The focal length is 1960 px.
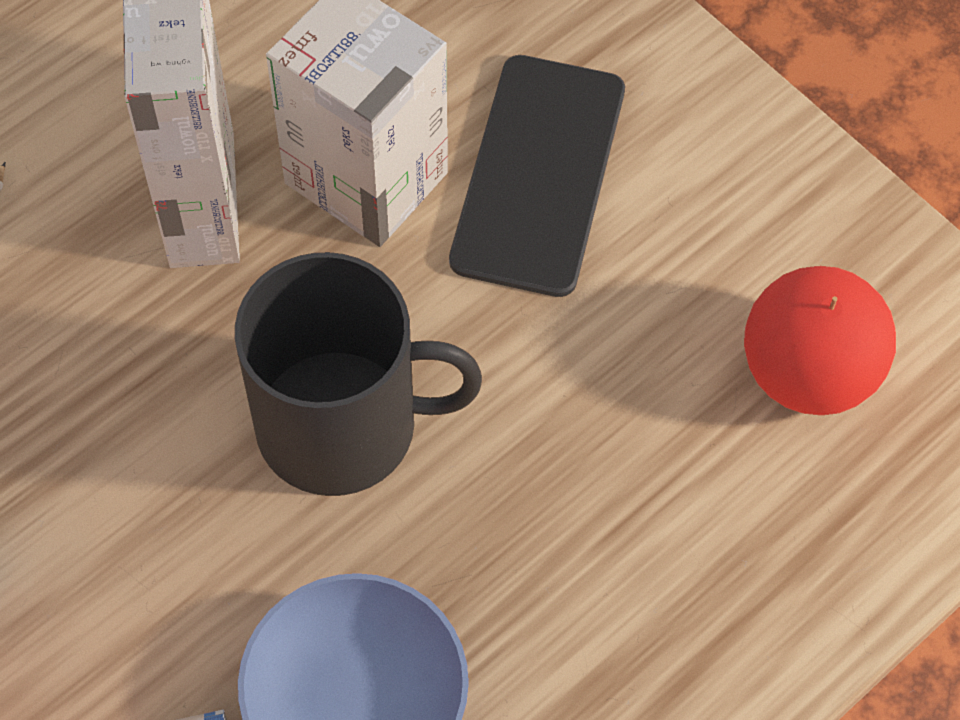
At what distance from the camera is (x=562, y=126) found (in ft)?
3.819

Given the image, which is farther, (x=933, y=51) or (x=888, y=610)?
(x=933, y=51)

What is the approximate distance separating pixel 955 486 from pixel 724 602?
147 mm

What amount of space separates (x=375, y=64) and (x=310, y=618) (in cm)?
29.3

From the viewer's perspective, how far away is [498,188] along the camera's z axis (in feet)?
3.754

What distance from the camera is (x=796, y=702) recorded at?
3.334ft

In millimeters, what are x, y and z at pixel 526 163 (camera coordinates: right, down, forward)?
(27, -115, 1152)

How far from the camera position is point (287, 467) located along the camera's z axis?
3.431ft

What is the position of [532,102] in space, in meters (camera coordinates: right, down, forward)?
(0.031, -0.154, 1.171)

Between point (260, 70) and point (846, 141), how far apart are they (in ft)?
1.166

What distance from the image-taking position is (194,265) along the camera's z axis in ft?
3.695

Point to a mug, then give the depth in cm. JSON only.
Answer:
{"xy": [331, 356], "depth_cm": 109.9}

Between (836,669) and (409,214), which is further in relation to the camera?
(409,214)

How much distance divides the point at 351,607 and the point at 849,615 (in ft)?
0.863

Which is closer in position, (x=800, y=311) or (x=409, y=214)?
(x=800, y=311)

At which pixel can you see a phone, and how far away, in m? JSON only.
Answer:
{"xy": [538, 176], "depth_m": 1.148}

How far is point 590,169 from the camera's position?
3.776 feet

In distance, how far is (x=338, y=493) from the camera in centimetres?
106.2

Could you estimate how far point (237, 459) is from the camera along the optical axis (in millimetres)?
1074
